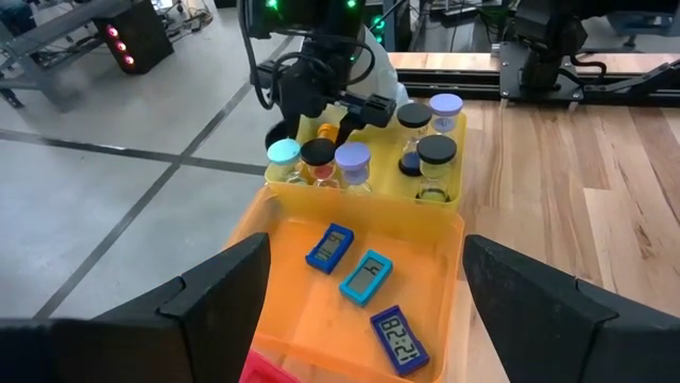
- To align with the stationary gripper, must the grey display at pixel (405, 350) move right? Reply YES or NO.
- NO
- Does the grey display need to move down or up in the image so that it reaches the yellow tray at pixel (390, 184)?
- Up
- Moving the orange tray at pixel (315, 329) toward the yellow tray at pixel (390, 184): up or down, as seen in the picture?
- Up
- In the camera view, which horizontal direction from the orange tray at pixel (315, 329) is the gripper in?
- Right
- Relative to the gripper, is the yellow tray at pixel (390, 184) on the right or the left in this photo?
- Right
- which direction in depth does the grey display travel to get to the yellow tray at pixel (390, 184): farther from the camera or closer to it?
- Farther
